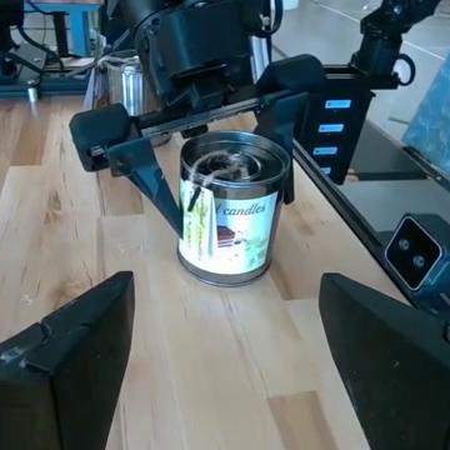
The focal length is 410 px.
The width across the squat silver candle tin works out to 70mm.
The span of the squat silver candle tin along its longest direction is 113mm.
